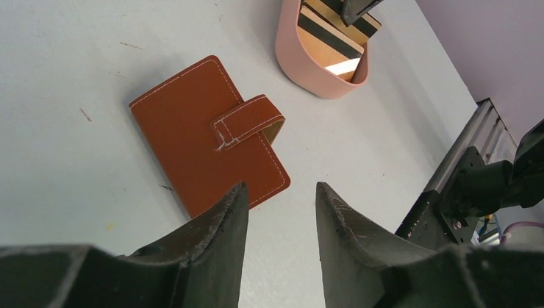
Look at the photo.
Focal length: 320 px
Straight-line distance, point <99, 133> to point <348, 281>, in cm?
From point <99, 133> to point <348, 281> it is 19.7 cm.

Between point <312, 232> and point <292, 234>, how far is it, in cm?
Between point <292, 234> and point <312, 232>, the distance is 2.2 cm.

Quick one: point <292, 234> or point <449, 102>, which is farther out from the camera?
Depth comparison of point <449, 102> and point <292, 234>: the farther is point <449, 102>.

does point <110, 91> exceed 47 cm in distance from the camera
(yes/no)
No.

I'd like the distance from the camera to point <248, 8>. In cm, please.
Point <248, 8> has a depth from the camera of 32.9 cm.

